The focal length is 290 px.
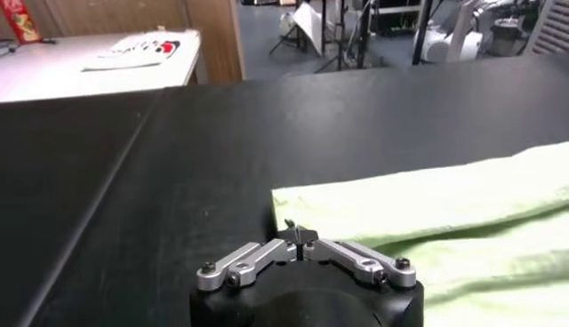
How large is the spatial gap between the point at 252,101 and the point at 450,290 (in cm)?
41.4

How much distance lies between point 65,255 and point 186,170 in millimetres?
154

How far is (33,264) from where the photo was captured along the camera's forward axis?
0.906 ft

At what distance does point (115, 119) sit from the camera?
50.7cm

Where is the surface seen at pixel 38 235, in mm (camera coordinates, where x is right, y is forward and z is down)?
(-258, 303, 75)

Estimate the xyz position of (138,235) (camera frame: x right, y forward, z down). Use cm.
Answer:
(-15.1, 29.9, 7.2)

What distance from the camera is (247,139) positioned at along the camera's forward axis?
432mm

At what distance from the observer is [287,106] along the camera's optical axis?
511 millimetres

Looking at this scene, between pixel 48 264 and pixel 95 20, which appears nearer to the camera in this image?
pixel 48 264

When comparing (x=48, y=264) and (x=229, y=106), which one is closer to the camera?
(x=48, y=264)

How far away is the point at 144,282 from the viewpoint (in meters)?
0.255

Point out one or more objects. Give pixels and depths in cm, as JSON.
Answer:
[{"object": "green fabric", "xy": [444, 204], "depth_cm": 28.6}]

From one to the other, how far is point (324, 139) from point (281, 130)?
0.231 ft

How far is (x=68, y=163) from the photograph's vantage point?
1.334 feet

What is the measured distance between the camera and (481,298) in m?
0.244

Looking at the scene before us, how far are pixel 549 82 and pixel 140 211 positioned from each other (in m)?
0.718

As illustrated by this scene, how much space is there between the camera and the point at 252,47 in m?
3.523

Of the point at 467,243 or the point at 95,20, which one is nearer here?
the point at 467,243
